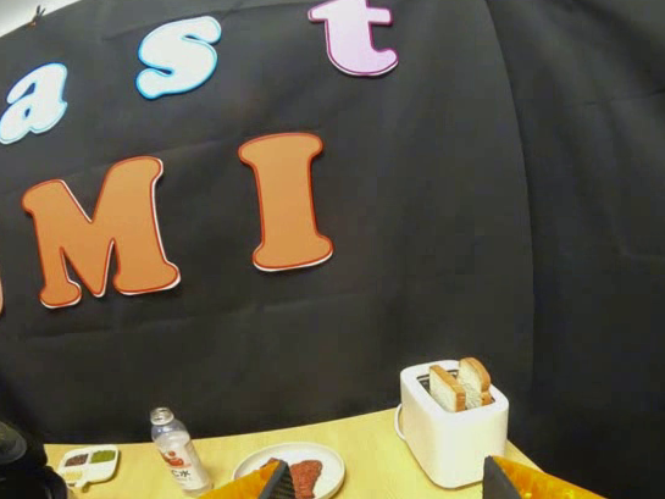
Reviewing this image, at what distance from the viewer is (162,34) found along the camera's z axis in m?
0.680

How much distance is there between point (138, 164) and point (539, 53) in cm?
89.3

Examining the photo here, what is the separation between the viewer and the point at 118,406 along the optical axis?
2.366ft

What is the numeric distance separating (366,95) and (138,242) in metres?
0.561

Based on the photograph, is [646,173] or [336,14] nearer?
[646,173]

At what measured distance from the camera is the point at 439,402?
1.582 feet

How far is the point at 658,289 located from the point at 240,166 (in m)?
0.812

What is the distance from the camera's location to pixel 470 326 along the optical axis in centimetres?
81.5

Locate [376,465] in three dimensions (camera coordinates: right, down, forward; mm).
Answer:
(62, 394, 541)

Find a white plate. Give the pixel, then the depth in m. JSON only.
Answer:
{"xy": [332, 472], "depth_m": 0.526}

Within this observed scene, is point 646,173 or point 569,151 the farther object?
point 569,151

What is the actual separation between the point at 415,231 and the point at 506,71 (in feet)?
1.716

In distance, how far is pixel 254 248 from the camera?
2.444ft

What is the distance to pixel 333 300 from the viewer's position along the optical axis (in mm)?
773

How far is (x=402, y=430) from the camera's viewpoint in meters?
0.641

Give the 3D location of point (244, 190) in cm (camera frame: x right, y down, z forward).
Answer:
(-17.0, -12.9, 73.5)

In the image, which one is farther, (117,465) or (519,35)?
(519,35)

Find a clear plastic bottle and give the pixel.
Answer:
(178, 452)

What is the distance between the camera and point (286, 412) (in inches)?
30.41
